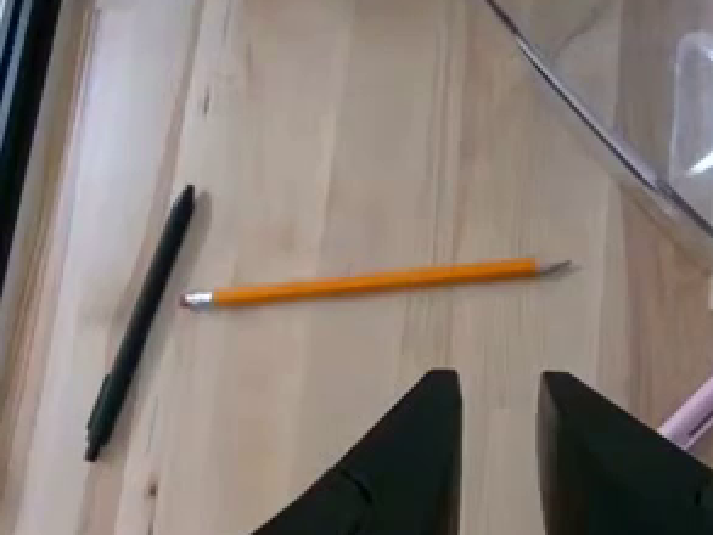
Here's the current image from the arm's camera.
Not the pixel distance, the real one: how far is point <383, 74> from point <512, 137>? 7.5 cm.
What distance is point <500, 407> from the camera at? 33.9 cm.
distance from camera to point <88, 331>? 42.2 cm.
What's the depth to point <512, 137>? 36.2 cm.
How far apart, point to point, are point <261, 198> and point <35, 314>? 14.0 cm.
At what distance from the camera does point <35, 314> appear? 43.6 cm.
Which object, point <261, 198> or point <407, 465>, has more distance to the camera? Point <261, 198>.
